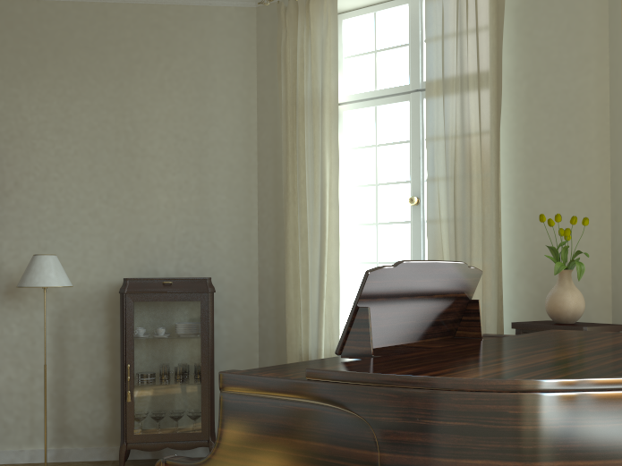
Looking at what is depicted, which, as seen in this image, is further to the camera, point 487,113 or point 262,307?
point 262,307

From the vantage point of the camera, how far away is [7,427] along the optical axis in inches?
231

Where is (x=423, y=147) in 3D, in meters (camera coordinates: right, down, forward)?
(0.80, -0.61, 5.65)

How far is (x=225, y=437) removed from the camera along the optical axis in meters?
1.95

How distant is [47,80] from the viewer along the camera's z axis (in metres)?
6.05

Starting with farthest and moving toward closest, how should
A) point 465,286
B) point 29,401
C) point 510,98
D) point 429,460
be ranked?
point 29,401 > point 510,98 > point 465,286 > point 429,460

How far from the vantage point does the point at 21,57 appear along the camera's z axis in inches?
238

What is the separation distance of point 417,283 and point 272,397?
2.44ft

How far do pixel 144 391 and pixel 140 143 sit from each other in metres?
1.90

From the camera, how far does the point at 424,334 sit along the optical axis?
262cm

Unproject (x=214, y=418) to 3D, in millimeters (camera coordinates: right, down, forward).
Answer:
(-685, 1313, 5568)

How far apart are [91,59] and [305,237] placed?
2.15 m

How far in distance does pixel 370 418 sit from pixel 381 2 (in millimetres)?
4741

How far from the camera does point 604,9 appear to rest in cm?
462

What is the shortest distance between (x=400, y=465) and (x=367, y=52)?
15.5 feet

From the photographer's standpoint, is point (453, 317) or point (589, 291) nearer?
point (453, 317)

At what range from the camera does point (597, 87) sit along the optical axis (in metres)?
4.62

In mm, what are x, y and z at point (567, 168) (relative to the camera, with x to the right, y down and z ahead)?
(1514, -378, 4709)

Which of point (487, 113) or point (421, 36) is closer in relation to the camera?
point (487, 113)

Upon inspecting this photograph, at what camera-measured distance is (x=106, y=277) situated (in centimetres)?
602

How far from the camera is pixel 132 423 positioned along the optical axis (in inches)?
215

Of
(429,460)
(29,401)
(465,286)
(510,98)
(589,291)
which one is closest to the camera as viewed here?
(429,460)

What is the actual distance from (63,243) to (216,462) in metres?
4.38
